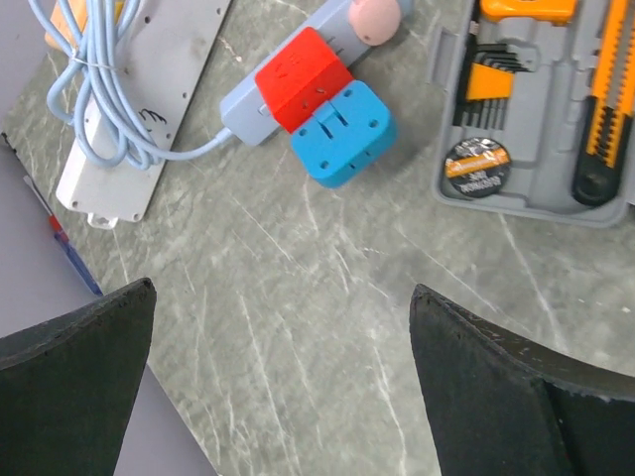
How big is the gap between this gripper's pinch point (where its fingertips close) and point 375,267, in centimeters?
21.3

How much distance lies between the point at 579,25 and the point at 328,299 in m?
0.27

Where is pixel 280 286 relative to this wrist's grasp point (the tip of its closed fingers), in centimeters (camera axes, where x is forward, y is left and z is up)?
(23.3, 2.1, -2.5)

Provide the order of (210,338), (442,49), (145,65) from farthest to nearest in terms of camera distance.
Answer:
(210,338), (145,65), (442,49)

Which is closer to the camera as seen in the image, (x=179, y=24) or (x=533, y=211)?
(x=533, y=211)

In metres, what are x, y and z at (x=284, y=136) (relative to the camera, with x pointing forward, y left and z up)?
(0.386, 0.030, 0.091)

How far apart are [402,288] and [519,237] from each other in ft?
0.31

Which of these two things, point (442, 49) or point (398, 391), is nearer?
point (442, 49)

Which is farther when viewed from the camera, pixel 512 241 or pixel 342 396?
pixel 342 396

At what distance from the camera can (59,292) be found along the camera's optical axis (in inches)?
18.16

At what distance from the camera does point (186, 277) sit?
0.42m

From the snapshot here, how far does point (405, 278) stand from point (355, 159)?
0.12m

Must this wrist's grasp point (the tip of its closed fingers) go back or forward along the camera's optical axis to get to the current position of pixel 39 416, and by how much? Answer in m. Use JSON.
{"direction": "back", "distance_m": 0.069}

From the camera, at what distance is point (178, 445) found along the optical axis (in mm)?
414

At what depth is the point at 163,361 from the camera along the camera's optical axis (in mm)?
424

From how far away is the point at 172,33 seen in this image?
1.220 ft

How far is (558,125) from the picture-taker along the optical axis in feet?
1.02

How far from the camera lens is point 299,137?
0.985ft

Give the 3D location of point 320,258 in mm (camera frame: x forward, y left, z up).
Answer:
(369, -3, -18)

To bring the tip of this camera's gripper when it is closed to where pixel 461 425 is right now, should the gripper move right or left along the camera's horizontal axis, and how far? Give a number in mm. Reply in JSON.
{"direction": "right", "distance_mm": 47}

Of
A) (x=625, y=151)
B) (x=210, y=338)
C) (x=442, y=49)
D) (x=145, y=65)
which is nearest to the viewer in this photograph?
(x=625, y=151)

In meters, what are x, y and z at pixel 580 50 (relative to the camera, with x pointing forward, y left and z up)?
(0.295, -0.178, 0.127)

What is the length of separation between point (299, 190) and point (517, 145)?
17.5 cm

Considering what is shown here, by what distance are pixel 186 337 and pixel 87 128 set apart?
0.21 metres

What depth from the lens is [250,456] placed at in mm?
387

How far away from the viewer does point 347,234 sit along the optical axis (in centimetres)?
36.2

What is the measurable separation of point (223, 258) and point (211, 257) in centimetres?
1.4
